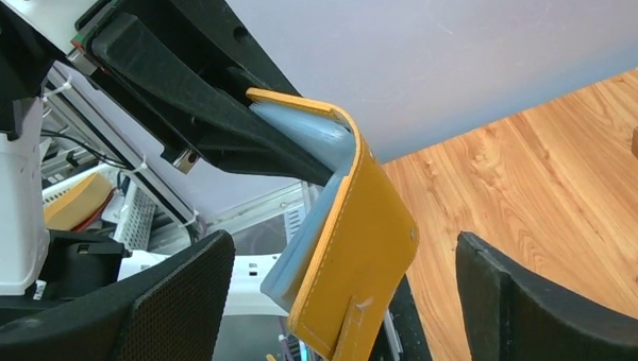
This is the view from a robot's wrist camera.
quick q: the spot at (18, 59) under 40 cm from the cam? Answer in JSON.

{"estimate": true}

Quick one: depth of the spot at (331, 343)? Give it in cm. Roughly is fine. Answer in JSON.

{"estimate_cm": 16}

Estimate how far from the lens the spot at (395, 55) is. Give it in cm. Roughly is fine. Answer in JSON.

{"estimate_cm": 68}

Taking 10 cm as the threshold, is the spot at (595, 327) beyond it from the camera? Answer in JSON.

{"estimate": false}

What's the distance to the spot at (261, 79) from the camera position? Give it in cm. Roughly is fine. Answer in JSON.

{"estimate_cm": 23}

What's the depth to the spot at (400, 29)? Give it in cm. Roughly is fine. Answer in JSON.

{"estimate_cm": 65}

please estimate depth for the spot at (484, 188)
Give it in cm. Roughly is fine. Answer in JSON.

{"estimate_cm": 66}

